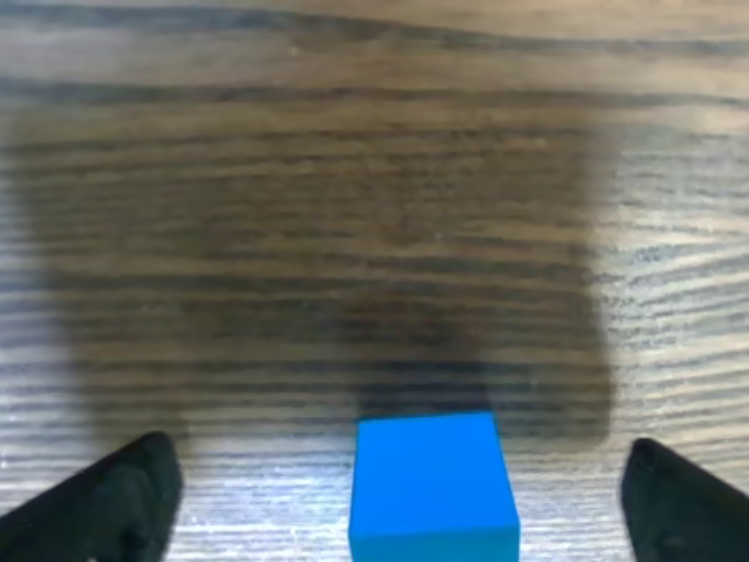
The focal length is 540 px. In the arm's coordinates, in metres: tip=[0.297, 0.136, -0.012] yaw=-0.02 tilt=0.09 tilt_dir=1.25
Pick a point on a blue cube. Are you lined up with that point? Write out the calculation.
Blue cube: at (434, 528)
Spot straight below the gripper: (398, 466)
Offset right in the image ~ 0.005 m
Offset up in the image ~ 0.006 m (measured in the arm's xy plane; from this camera angle, the point appears below the landing spot)
Image right, in the arm's axes = (cos(yaw), sin(yaw)) = (cos(-0.02), sin(-0.02)) = (1.000, -0.020)
Image up, in the arm's axes = (-sin(yaw), cos(yaw)) = (0.020, 1.000)
Move = offset right * image right + offset up * image up = 0.005 * (1.000, -0.020) + 0.006 * (0.020, 1.000) = (0.005, 0.006) m
Goal = tip + move = (0.297, 0.136) + (0.005, 0.006) = (0.302, 0.142) m
Distance to move = sqrt(0.005**2 + 0.006**2) = 0.008 m
Lined up (within 0.02 m)? 0.008 < 0.02, so yes
